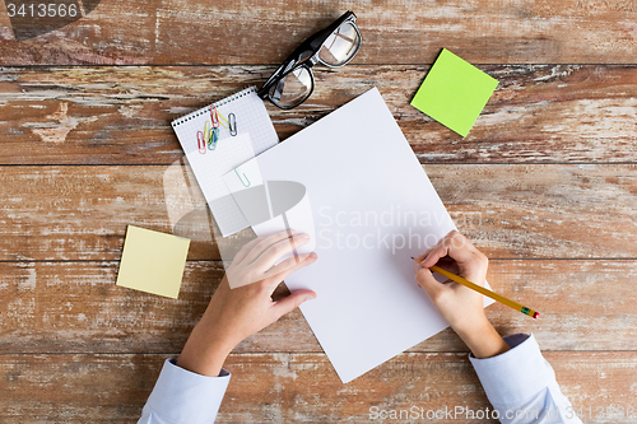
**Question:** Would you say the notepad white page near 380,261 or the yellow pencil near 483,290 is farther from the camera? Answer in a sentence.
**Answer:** As for the notepad white page near 380,261 and the yellow pencil near 483,290, the farther away is the notepad white page.

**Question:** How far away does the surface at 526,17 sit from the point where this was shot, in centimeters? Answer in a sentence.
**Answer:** In this image, the depth of the surface at 526,17 is roughly 59.6 centimeters.

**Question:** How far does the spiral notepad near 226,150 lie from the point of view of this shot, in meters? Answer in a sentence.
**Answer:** The spiral notepad near 226,150 is at a depth of 0.598 meters.

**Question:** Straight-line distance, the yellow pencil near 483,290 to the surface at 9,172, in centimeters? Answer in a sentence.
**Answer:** The direct distance between the yellow pencil near 483,290 and the surface at 9,172 works out to 60.1 centimeters.

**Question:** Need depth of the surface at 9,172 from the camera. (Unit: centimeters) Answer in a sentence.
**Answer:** The surface at 9,172 has a depth from the camera of 60.8 centimeters.

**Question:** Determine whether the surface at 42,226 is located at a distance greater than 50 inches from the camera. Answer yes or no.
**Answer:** no

